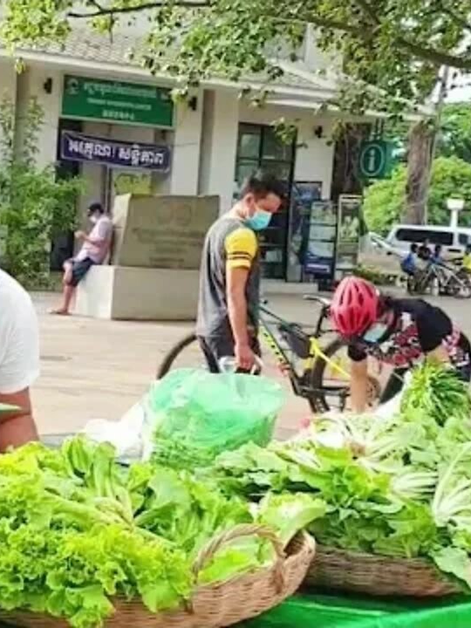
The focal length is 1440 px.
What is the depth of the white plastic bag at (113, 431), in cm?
359.6
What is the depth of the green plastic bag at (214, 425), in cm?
326.4
